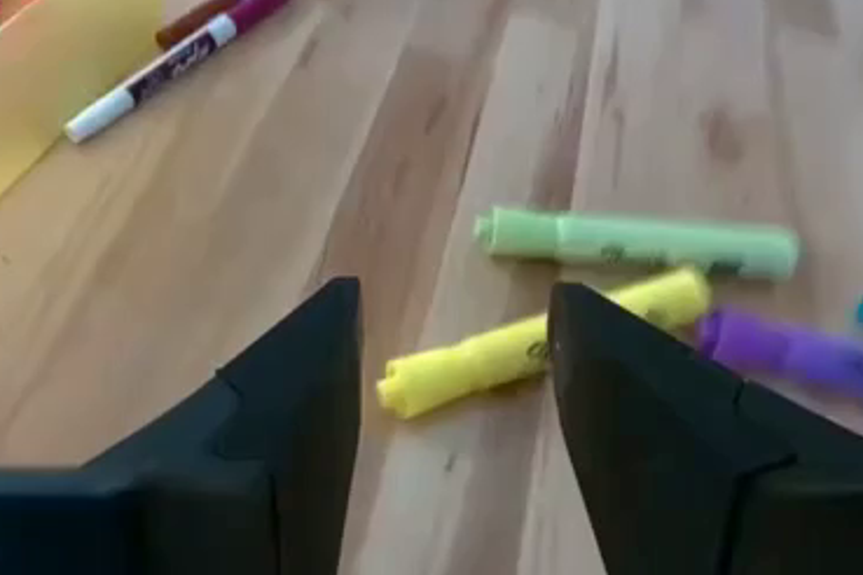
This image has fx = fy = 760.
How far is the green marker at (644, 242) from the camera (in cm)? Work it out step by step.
True size: about 12.2 cm
Opposite edges: (473, 230), (797, 254)
Size in pixels = sqrt((797 - 473)^2 + (254 - 230)^2) = 325 px
Depth = focal length * true size / size in pixels = 760 * 12.2 / 325 = 28.5 cm
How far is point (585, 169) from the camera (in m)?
0.318
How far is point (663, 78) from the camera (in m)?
0.364
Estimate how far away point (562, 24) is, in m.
0.383
